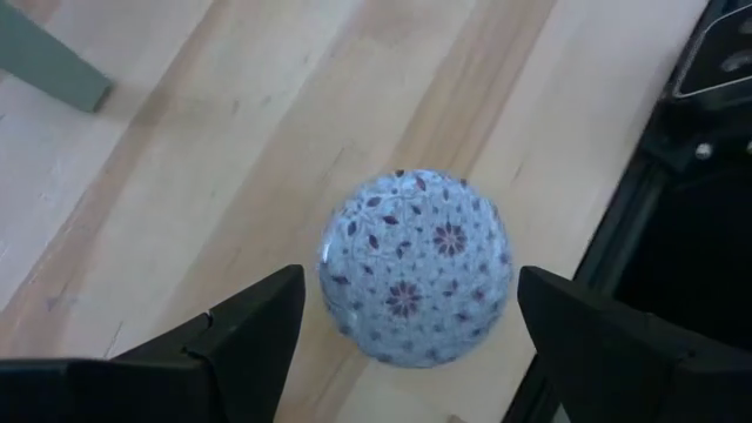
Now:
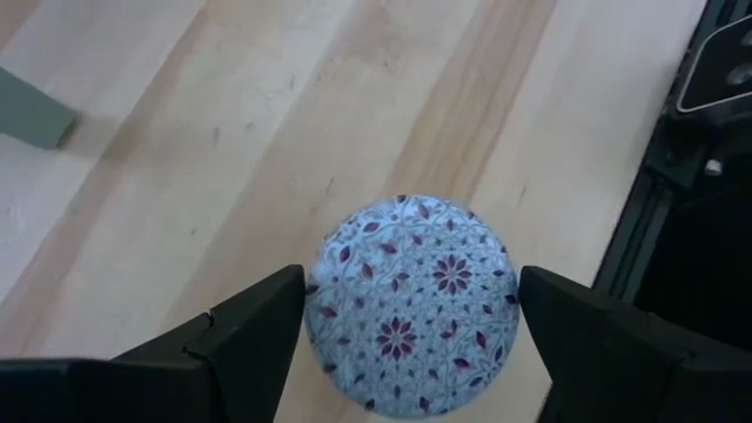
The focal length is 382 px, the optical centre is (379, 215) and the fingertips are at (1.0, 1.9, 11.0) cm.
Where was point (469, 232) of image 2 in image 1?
[463, 200]
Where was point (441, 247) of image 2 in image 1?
[438, 215]
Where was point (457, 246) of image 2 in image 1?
[453, 213]
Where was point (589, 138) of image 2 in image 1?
[586, 121]
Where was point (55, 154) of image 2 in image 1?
[92, 118]
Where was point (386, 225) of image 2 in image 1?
[387, 199]
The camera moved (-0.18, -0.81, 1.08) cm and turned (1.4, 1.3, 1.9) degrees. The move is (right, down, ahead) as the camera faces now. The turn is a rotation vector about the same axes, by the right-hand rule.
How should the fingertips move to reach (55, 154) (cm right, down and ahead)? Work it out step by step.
Same point in image 1: (92, 118)
Lens distortion: small
Without the rotation = (92, 118) rotated by (-1.4, -1.3, -1.9) degrees = (77, 136)
Disparity in x = 77 - 55 = 22 px
Pixels from centre = 77 - 379 = -302 px
Depth = (focal length * move right - pixels from centre * move ahead) / disparity = (382 * (-0.18) - (-302) * 1.08) / 22 = (-68.76 - (-326.16)) / 22 = 257.4 / 22 = 11.7 cm
Right of the camera ~ -10.1 cm
Down from the camera ~ -1.9 cm
From the fingertips = (right, down, depth) - fingertips = (-10.1, -1.9, 11.7) - (1.0, 1.9, 11.0) = (-11.1, -3.8, 0.7) cm
Would the fingertips close on that exact spot? no
